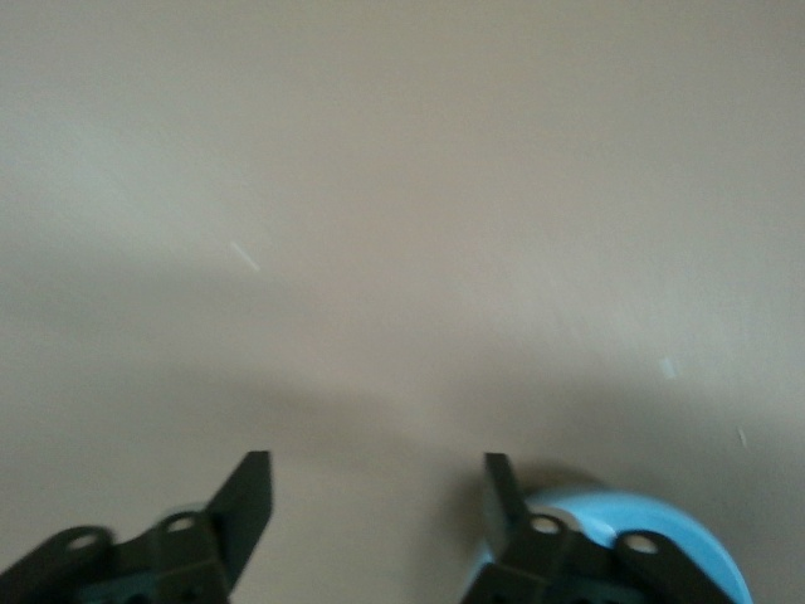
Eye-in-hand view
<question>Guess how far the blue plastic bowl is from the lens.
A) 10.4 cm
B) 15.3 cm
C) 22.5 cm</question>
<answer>C</answer>
